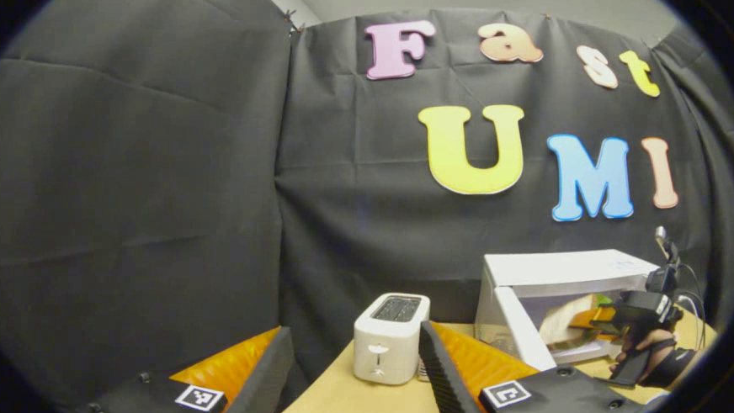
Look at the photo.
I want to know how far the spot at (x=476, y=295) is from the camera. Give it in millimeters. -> 768 millimeters.
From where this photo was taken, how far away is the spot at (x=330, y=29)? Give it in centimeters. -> 101 centimeters.
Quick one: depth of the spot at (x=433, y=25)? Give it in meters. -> 0.88 meters.
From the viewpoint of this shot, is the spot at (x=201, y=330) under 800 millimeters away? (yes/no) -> Yes.
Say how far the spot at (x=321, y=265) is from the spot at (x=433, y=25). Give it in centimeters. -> 120 centimeters.
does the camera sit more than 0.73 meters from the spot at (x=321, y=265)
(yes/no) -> Yes.
